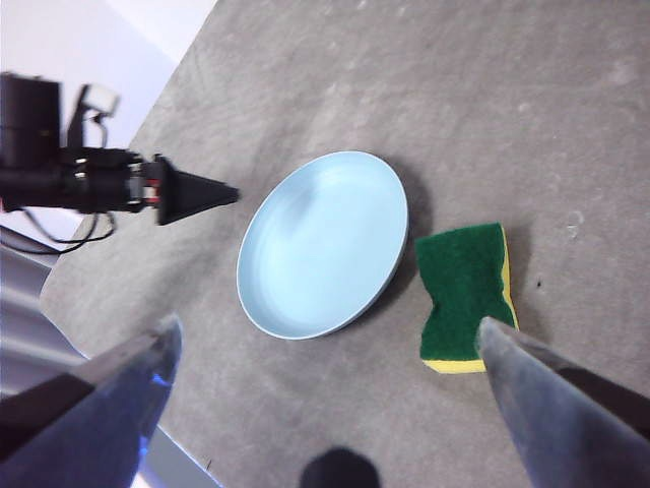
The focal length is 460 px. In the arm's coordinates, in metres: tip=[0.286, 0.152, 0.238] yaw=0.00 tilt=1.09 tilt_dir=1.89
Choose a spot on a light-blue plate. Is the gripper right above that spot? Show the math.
Light-blue plate: at (321, 249)
Where the gripper would land: (511, 466)
Gap right in the picture ≈ -0.136 m
Gap up in the picture ≈ 0.206 m
Picture right, in the arm's axes = (cos(yaw), sin(yaw)) = (cos(0.00), sin(0.00)) = (1.000, 0.000)
Picture up, in the arm's axes = (-sin(yaw), cos(yaw)) = (0.000, 1.000)
Move = gap right · picture right + gap up · picture up = -0.136 · (1.000, 0.000) + 0.206 · (0.000, 1.000) = (-0.136, 0.206) m
Goal = tip + move = (0.286, 0.152) + (-0.136, 0.206) = (0.150, 0.358) m
Length of the move = √((-0.136)² + 0.206²) = 0.247 m
Lined up (within 0.02 m)? 0.247 ≥ 0.02, so no
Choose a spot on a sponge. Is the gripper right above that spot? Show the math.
Sponge: at (463, 266)
Where the gripper would land: (511, 466)
Gap right in the picture ≈ 0.004 m
Gap up in the picture ≈ 0.125 m
Picture right, in the arm's axes = (cos(yaw), sin(yaw)) = (cos(0.00), sin(0.00)) = (1.000, 0.000)
Picture up, in the arm's axes = (-sin(yaw), cos(yaw)) = (0.000, 1.000)
Move = gap right · picture right + gap up · picture up = 0.004 · (1.000, 0.000) + 0.125 · (0.000, 1.000) = (0.004, 0.125) m
Goal = tip + move = (0.286, 0.152) + (0.004, 0.125) = (0.290, 0.277) m
Length of the move = √(0.004² + 0.125²) = 0.125 m
Lined up (within 0.02 m)? 0.125 ≥ 0.02, so no
